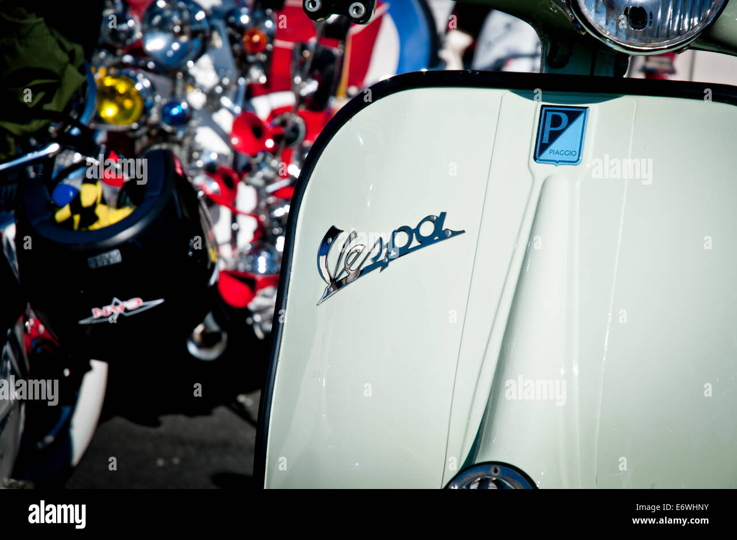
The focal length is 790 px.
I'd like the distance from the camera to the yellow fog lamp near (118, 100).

It's 150.1 cm away.

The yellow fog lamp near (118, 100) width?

Probably around 10.5 cm.

